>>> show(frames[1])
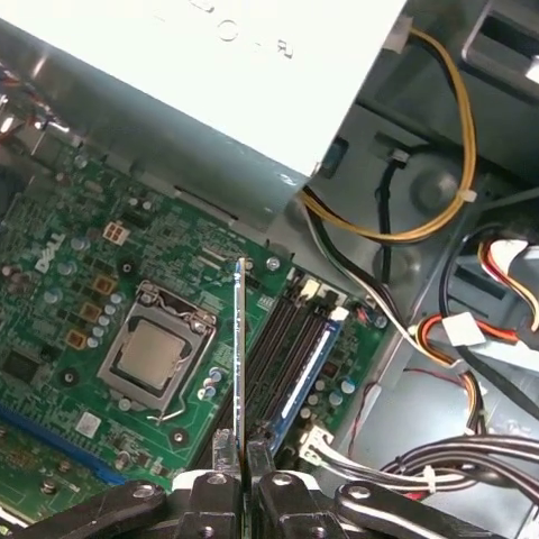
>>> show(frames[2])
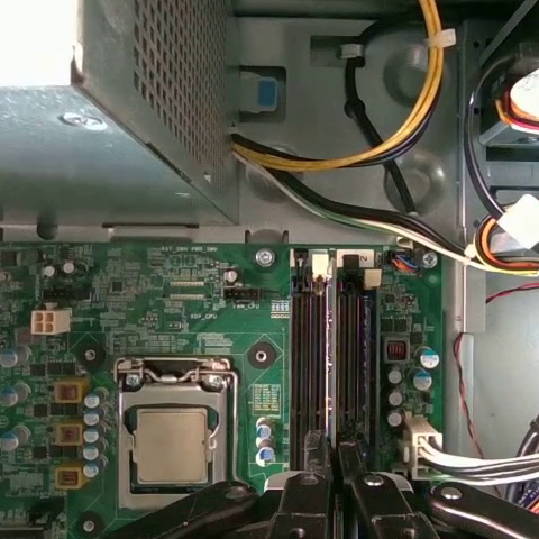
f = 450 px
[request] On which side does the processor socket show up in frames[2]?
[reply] left
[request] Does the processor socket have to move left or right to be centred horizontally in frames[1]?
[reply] right
